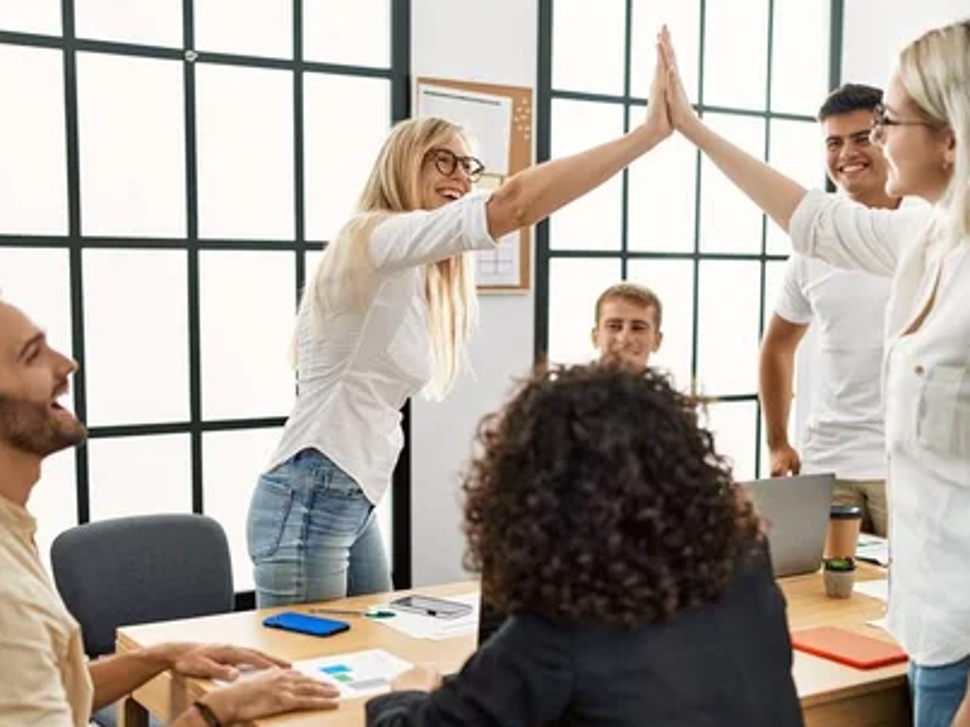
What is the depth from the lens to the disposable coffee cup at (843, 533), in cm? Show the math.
Opposite edges: (847, 504), (840, 559)
Actual size parallel to the image plane ≈ 12.0 cm
Size in the image = sqrt((847 - 840)^2 + (559 - 504)^2) = 55 px
Focal length ≈ 1330 px
Distance from the camera = focal length * actual size / size in the image = 1330 * 12.0 / 55 = 290.2 cm
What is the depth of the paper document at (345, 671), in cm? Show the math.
Opposite edges: (293, 665), (411, 666)
Actual size parallel to the image plane ≈ 18.8 cm
Size in the image = sqrt((411 - 293)^2 + (666 - 665)^2) = 118 px
Distance from the camera = focal length * actual size / size in the image = 1330 * 18.8 / 118 = 211.9 cm
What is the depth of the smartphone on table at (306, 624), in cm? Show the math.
Opposite edges: (266, 617), (348, 630)
Actual size parallel to the image plane ≈ 14.8 cm
Size in the image = sqrt((348 - 266)^2 + (630 - 617)^2) = 83 px
Distance from the camera = focal length * actual size / size in the image = 1330 * 14.8 / 83 = 237.2 cm
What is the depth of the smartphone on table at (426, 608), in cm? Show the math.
Opposite edges: (389, 602), (471, 613)
Actual size parallel to the image plane ≈ 15.7 cm
Size in the image = sqrt((471 - 389)^2 + (613 - 602)^2) = 83 px
Distance from the camera = focal length * actual size / size in the image = 1330 * 15.7 / 83 = 251.6 cm
